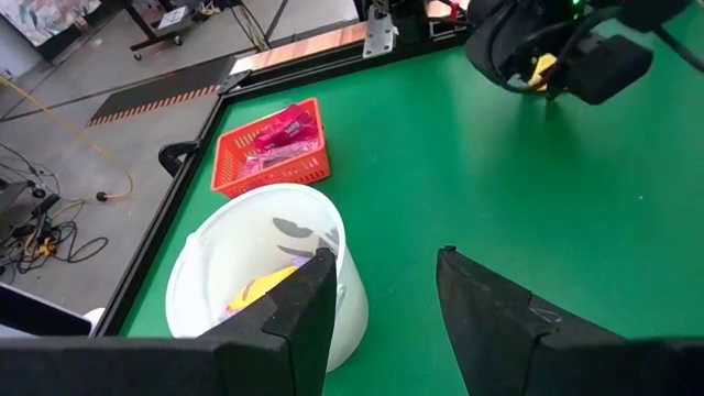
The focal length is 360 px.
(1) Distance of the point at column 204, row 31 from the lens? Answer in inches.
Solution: 146.4 in
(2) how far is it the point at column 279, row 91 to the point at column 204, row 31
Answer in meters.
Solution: 3.760 m
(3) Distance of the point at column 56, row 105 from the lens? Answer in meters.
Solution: 3.884 m
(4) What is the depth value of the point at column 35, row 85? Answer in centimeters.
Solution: 462.4 cm
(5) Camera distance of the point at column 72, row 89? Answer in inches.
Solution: 158.0 in
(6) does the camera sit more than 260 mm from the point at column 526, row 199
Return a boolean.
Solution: True
